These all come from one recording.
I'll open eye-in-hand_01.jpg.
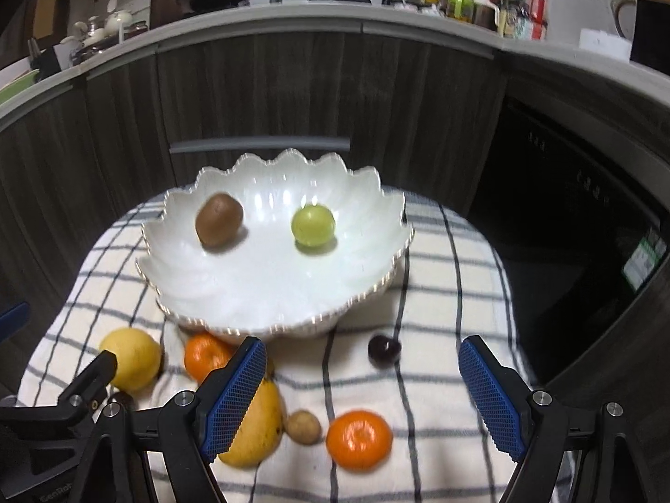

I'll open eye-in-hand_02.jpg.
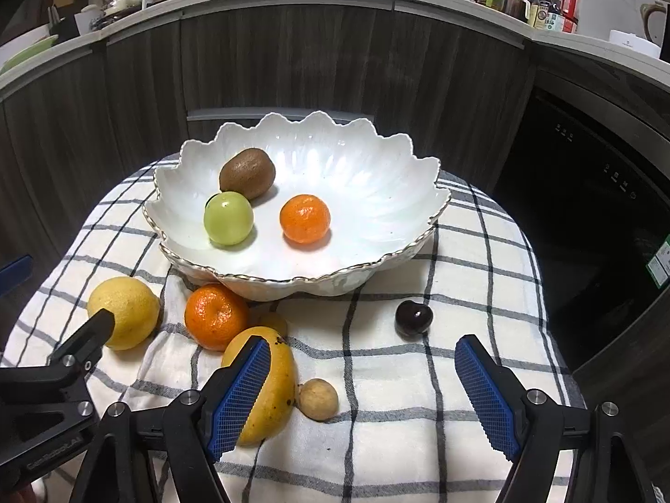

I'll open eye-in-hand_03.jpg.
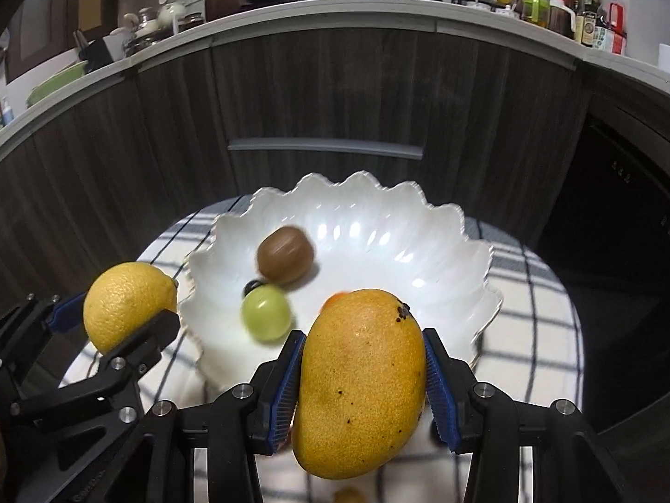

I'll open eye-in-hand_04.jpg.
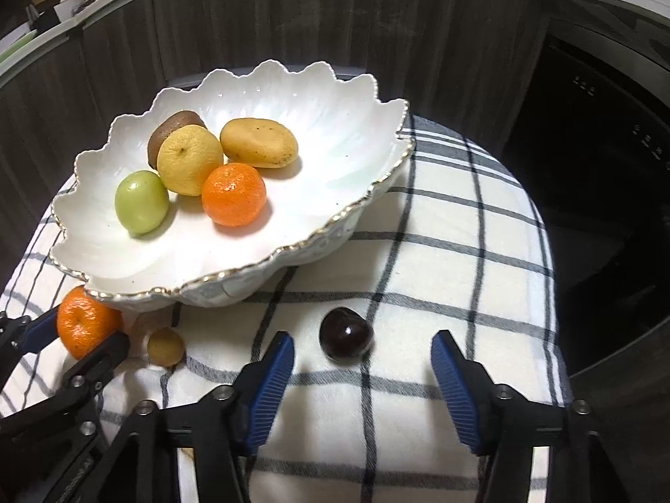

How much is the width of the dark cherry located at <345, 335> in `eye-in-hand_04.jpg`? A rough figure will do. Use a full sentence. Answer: For the dark cherry located at <345, 335> in `eye-in-hand_04.jpg`, the width is 28 mm.
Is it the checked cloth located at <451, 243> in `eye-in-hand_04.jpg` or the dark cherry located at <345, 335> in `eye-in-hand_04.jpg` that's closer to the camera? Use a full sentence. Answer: Between the checked cloth located at <451, 243> in `eye-in-hand_04.jpg` and the dark cherry located at <345, 335> in `eye-in-hand_04.jpg`, the one that comes first in depth is the dark cherry.
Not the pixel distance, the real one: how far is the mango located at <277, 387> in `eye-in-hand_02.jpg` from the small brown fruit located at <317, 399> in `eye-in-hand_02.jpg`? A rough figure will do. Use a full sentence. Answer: Measured in 3D, the distance from the mango located at <277, 387> in `eye-in-hand_02.jpg` to the small brown fruit located at <317, 399> in `eye-in-hand_02.jpg` is 25 mm.
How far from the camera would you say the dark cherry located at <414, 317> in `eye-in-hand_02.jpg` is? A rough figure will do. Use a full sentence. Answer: The depth of the dark cherry located at <414, 317> in `eye-in-hand_02.jpg` is 205 mm.
